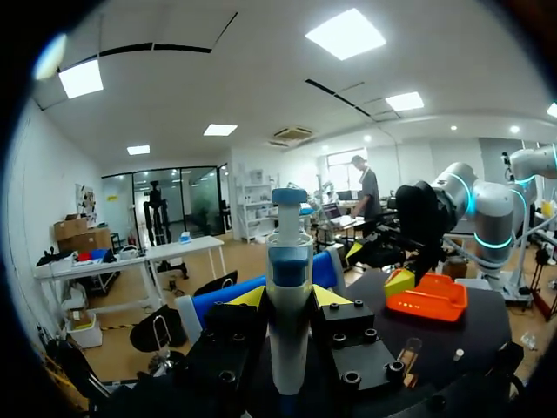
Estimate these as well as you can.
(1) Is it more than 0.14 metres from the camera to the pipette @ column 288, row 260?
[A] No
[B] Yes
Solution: A
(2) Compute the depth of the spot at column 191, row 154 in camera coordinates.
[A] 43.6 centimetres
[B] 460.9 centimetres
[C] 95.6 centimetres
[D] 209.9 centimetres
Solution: B
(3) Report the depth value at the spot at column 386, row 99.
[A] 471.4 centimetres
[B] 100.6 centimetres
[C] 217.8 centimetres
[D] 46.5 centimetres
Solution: C
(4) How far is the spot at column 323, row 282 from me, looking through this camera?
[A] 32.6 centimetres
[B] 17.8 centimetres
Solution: A
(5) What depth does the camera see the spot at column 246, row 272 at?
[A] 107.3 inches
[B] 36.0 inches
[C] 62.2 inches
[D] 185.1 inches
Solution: A
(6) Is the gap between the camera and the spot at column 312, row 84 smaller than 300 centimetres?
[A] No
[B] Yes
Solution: B
